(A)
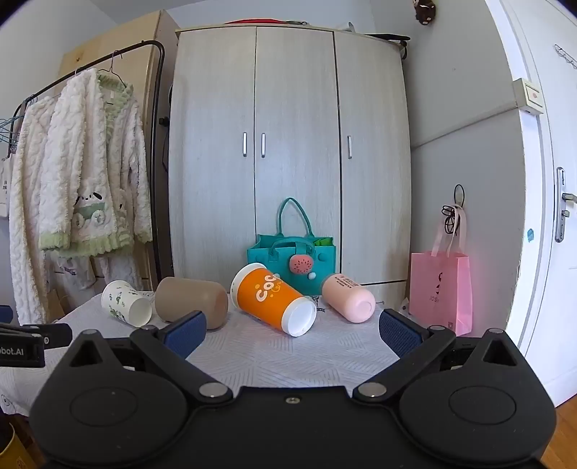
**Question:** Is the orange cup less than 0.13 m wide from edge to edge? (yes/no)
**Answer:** yes

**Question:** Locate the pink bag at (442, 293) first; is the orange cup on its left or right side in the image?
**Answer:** left

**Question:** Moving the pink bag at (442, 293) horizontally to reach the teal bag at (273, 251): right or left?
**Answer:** left

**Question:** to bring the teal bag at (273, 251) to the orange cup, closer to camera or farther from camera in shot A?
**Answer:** closer

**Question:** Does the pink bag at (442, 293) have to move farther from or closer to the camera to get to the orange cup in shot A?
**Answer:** closer

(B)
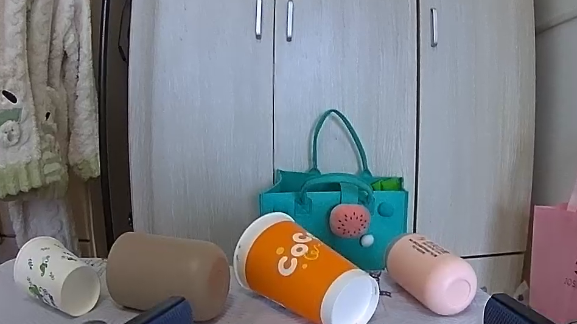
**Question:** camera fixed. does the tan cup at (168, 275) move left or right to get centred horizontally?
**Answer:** right

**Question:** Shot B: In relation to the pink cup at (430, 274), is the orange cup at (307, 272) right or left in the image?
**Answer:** left

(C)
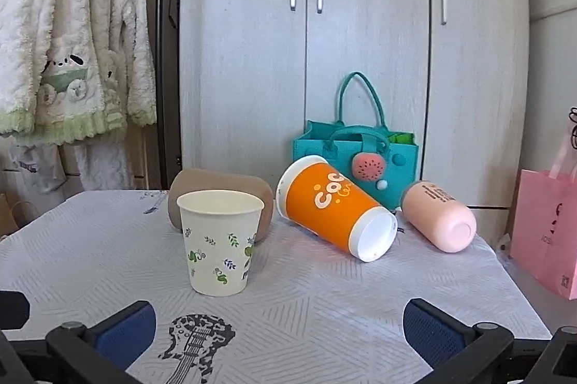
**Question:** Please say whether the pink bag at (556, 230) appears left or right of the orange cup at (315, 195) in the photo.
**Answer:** right

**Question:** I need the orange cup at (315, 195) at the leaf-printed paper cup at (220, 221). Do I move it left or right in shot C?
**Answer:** left

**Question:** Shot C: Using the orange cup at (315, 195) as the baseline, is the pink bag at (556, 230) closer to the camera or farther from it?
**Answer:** farther

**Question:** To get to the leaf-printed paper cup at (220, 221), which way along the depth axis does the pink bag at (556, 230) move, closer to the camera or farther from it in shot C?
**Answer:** closer

